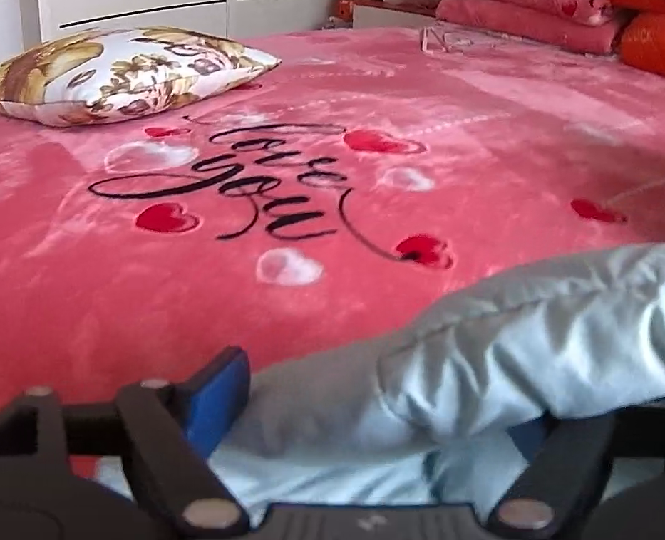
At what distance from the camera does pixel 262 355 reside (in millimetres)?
295

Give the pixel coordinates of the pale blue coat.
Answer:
(588,340)

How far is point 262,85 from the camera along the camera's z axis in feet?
2.572

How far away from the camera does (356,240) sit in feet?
1.318

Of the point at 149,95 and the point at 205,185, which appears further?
the point at 149,95

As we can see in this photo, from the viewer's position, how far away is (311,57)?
984mm

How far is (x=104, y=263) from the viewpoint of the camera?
36.1 centimetres

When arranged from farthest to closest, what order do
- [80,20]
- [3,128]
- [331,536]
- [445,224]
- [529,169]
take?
1. [80,20]
2. [3,128]
3. [529,169]
4. [445,224]
5. [331,536]

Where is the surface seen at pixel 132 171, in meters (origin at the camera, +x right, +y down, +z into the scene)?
(-0.201, -0.095, 0.497)

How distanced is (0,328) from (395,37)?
1224 mm

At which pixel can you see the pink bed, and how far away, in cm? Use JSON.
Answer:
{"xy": [103, 246], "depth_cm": 37.7}

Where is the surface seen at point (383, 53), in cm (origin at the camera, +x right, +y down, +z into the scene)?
(10.5, -45.9, 106.2)

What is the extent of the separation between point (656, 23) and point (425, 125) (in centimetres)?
92.4

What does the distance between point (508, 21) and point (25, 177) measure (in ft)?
4.514

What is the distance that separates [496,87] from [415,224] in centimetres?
52.9

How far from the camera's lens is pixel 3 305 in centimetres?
31.3

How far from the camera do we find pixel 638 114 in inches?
30.19

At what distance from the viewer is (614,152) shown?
1.942 feet

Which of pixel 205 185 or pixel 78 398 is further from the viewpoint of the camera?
pixel 205 185
